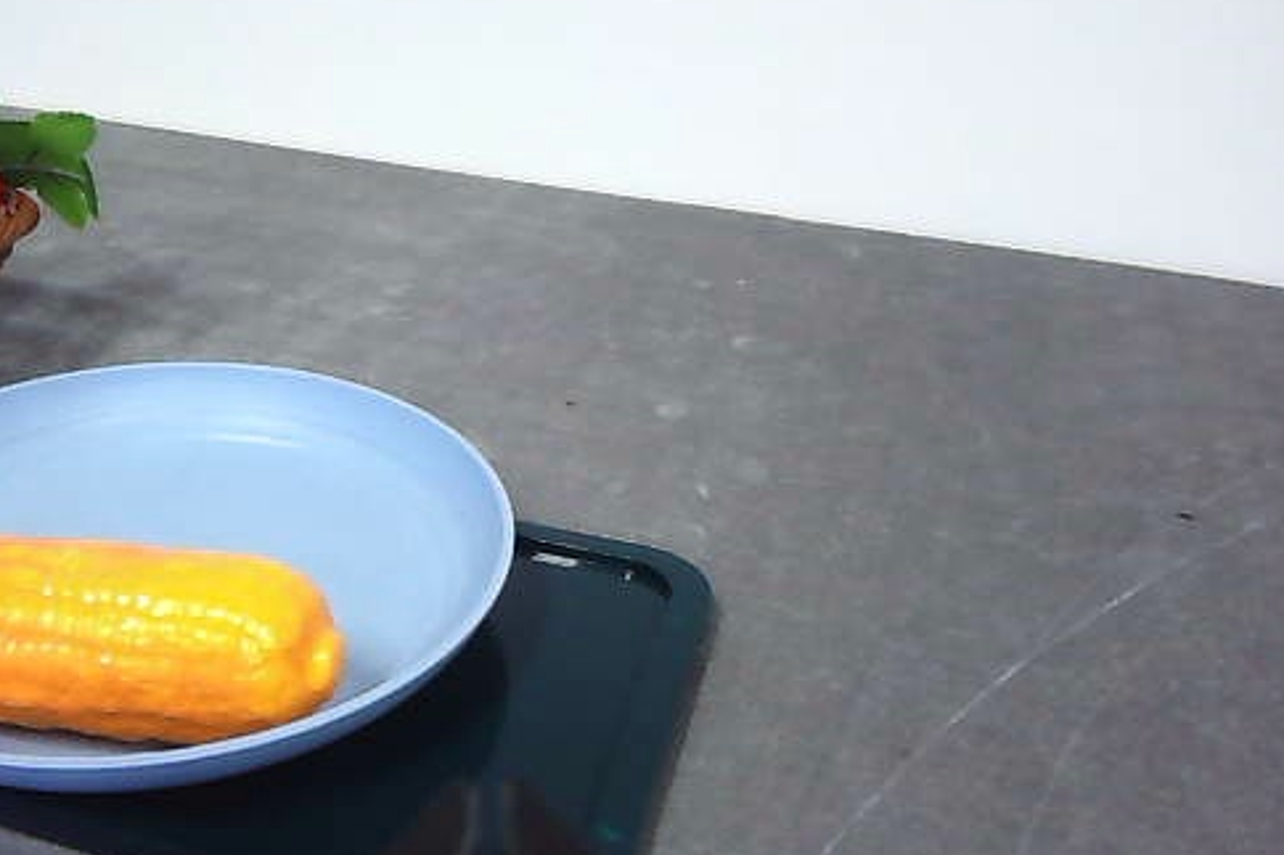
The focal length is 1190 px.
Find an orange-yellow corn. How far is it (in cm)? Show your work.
Pixel: (117, 639)
Opposite edges: (53, 725), (70, 541)
Size in pixels = √((70 - 53)² + (725 - 541)²) = 185 px
Real size ≈ 4.4 cm
Distance = focal length · real size / size in pixels = 1190 · 4.4 / 185 = 28.3 cm
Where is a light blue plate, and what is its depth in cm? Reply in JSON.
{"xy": [321, 472], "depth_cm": 40.3}
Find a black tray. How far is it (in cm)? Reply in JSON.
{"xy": [562, 697], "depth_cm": 32.2}
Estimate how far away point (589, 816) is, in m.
0.284
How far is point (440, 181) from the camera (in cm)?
73.2
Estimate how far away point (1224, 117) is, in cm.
61.2
